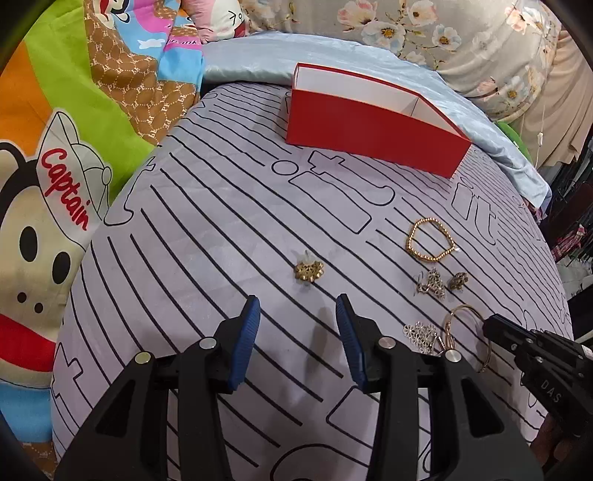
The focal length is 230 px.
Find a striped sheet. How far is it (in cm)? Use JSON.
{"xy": [208, 259], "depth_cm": 14.3}
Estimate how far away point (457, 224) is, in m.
0.206
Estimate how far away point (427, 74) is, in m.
0.781
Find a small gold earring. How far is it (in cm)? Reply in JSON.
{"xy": [308, 272], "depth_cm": 14.7}
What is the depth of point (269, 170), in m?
0.202
